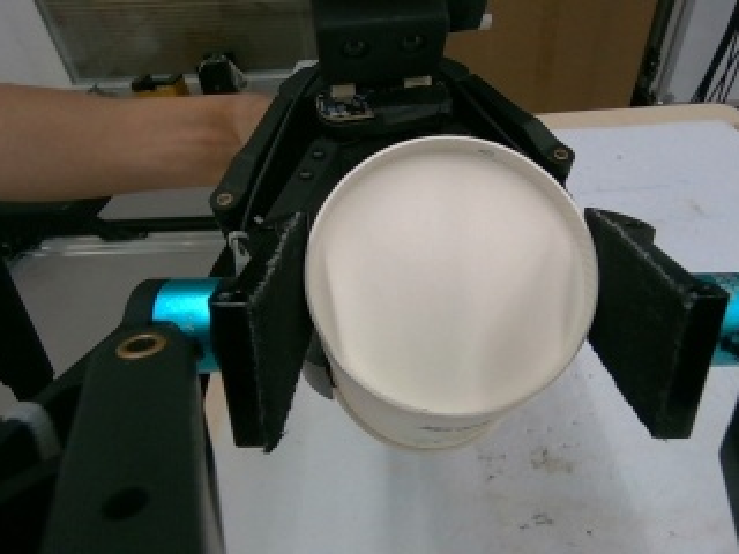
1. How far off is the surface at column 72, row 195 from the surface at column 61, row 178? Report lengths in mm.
18 mm
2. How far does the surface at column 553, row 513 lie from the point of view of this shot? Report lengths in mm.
232 mm
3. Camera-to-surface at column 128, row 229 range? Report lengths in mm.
1383 mm
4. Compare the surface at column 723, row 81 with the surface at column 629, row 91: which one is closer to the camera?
The surface at column 723, row 81
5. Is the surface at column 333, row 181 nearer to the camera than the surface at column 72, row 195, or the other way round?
The surface at column 333, row 181
